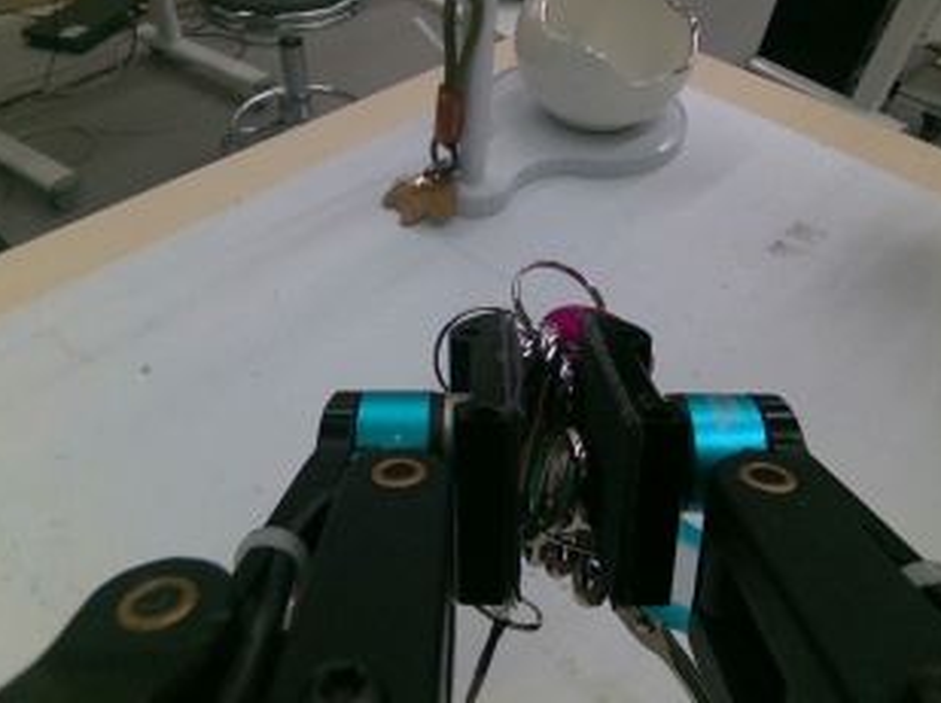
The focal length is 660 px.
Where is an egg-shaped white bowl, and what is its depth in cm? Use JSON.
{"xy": [604, 25], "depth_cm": 51.9}
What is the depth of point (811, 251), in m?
0.457
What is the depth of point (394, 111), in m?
0.585
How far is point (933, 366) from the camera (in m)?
0.388
